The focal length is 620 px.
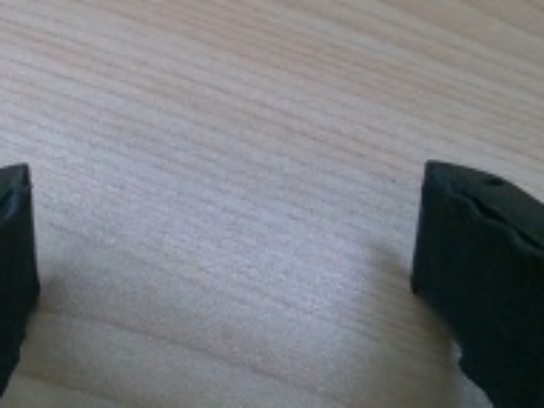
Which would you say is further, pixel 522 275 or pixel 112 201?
pixel 112 201

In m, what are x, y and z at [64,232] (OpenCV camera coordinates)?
(-0.038, 0.005, 0.109)

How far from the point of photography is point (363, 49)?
0.138 m

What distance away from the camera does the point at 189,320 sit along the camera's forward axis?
10.6 cm

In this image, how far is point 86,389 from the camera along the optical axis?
0.098 m

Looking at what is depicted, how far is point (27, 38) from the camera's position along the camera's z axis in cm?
12.7

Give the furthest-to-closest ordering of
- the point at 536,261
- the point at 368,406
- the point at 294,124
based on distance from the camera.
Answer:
the point at 294,124
the point at 368,406
the point at 536,261

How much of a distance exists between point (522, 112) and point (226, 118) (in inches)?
2.41

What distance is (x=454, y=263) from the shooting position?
0.086m

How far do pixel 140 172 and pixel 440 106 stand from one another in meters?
0.063

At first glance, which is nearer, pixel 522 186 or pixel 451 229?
pixel 451 229

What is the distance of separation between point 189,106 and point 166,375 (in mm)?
53

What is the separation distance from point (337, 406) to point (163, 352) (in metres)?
0.029

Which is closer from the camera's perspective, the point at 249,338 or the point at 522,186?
the point at 249,338

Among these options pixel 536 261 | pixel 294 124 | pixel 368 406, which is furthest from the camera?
pixel 294 124

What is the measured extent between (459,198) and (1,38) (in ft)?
0.324

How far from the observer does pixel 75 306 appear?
104 millimetres

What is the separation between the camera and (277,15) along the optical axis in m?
0.139

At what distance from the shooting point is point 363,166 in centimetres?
12.4

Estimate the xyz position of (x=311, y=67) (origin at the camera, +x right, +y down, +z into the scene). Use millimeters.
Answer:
(8, -29, 134)

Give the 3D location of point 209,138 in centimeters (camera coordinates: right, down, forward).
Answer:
(-1.3, -1.3, 12.2)

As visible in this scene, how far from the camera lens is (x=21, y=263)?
3.14 inches
